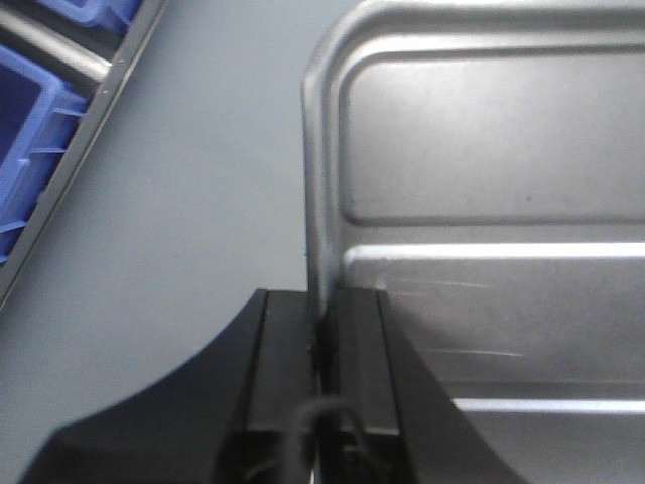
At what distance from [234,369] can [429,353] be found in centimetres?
6.8

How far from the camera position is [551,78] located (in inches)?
4.55

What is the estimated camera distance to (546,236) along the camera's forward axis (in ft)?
0.403

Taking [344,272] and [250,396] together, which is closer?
[250,396]

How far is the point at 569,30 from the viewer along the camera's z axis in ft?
0.366

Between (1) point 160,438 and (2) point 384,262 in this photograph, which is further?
(2) point 384,262

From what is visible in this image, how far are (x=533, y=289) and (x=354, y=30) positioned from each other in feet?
0.251

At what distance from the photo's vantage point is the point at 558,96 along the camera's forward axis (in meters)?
0.116

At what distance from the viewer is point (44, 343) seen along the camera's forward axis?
98.0 cm

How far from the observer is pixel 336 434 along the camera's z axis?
7.4 centimetres

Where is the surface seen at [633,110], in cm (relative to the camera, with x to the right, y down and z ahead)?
(7.5, -2.6, 11.7)

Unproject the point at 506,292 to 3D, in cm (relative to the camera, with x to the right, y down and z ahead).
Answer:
(4.9, 1.8, 12.5)

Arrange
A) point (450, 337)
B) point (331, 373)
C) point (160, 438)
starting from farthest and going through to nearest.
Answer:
point (450, 337), point (331, 373), point (160, 438)

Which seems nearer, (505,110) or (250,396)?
(250,396)

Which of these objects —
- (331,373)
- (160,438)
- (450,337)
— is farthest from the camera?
(450,337)

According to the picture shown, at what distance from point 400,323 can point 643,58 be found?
3.30 inches

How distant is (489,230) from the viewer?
0.402 ft

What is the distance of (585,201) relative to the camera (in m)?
0.120

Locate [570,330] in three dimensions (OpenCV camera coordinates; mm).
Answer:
(66, 28, 128)

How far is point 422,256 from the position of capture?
123 mm

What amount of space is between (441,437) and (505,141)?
77mm

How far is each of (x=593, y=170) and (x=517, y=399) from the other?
62 mm
